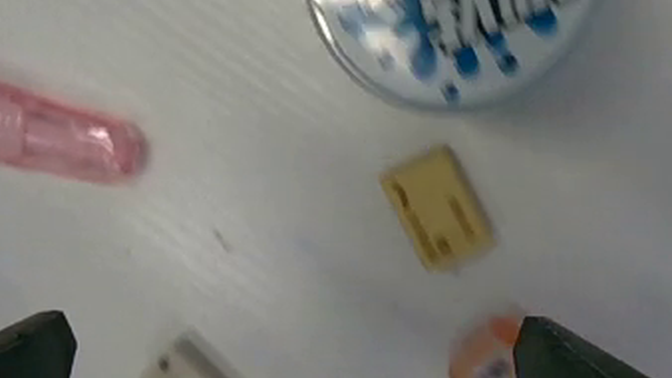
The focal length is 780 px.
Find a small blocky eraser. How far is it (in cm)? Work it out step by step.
Position in the image: (432, 197)
Edge pixels: (412, 159), (465, 260)
Span in pixels = √((465 - 412)² + (260 - 159)²) = 114 px
Actual span ≈ 3.4 cm
Depth = focal length · actual span / span in pixels = 780 · 3.4 / 114 = 23.3 cm
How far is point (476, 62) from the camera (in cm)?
16.4
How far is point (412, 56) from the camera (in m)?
0.166
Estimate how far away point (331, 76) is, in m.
0.239
